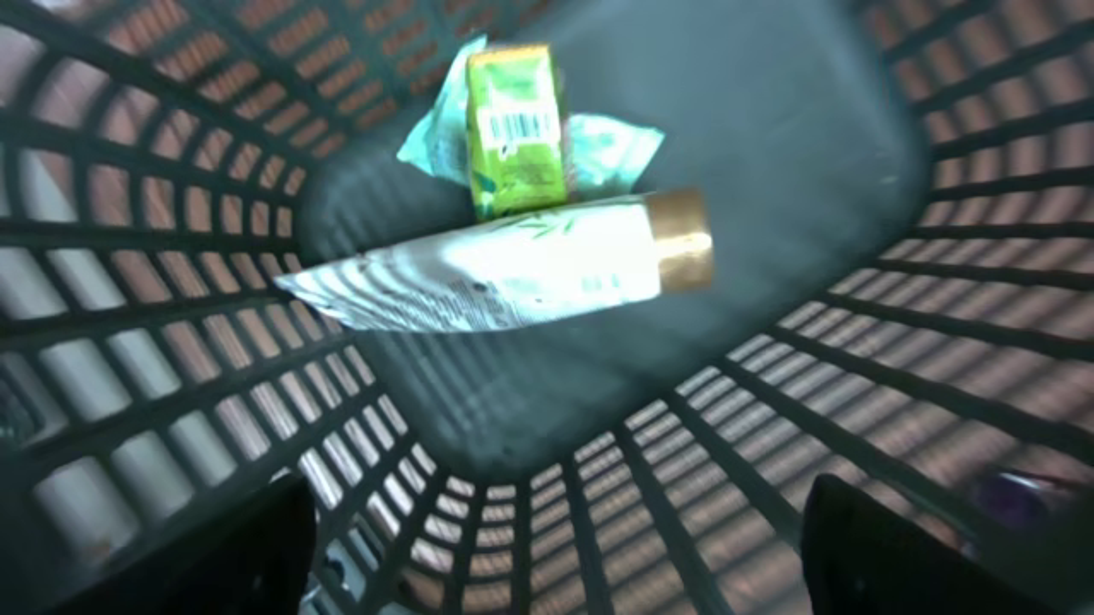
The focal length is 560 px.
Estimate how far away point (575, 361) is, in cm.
35.1
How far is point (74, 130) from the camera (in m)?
0.188
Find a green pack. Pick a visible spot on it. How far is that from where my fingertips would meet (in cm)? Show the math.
Where the fingertips would meet: pixel (543, 505), depth: about 9.5 cm
Green pack: pixel (515, 103), depth: about 26.3 cm
Ahead = object depth - fingertip depth = 26.3 - 9.5 = 16.8 cm
Right of the fingertips: about -1.5 cm
Down from the fingertips: about -13.1 cm
Total distance = sqrt(ahead^2 + right^2 + down^2) = sqrt(16.8^2 + (-1.5)^2 + (-13.1)^2) = 21.4 cm
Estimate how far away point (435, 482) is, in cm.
32.0
